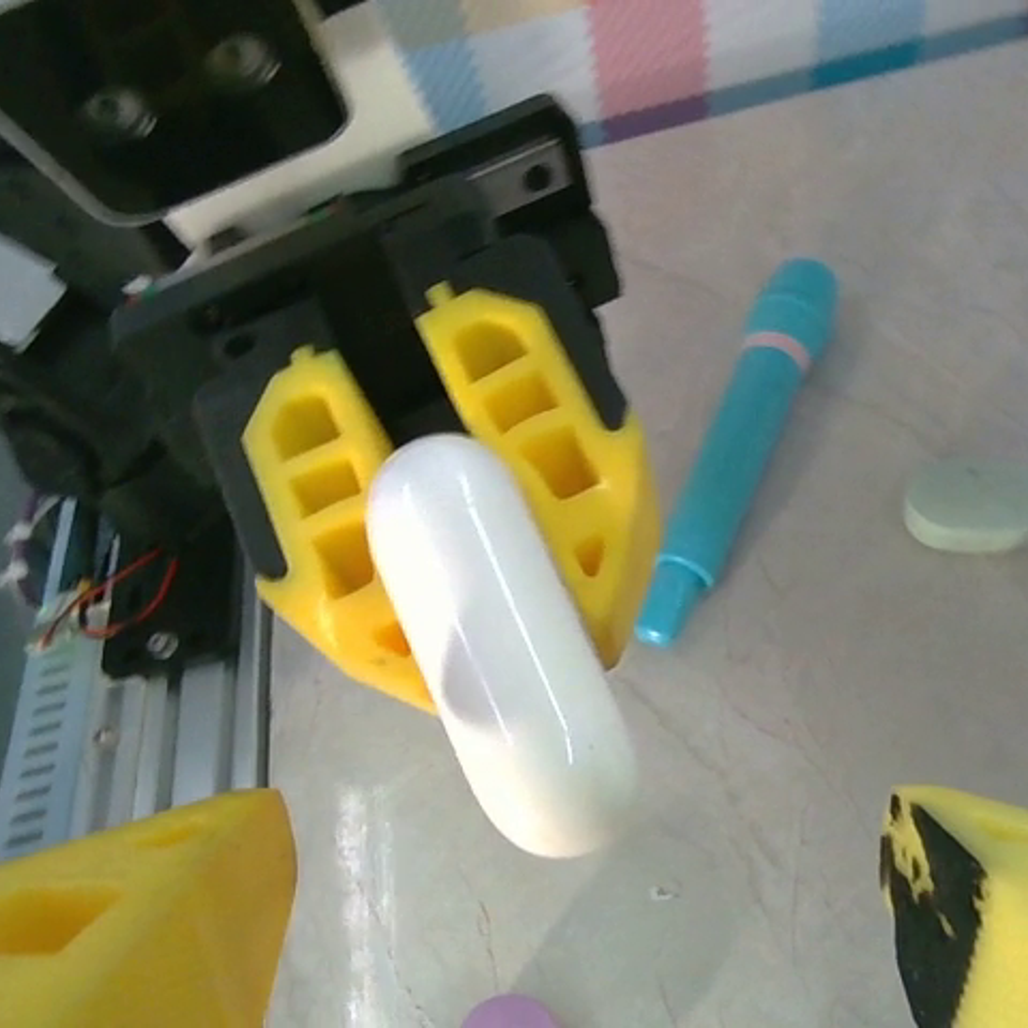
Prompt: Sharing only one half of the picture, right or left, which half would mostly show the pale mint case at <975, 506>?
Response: right

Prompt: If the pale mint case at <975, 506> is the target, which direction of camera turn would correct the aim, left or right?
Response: right

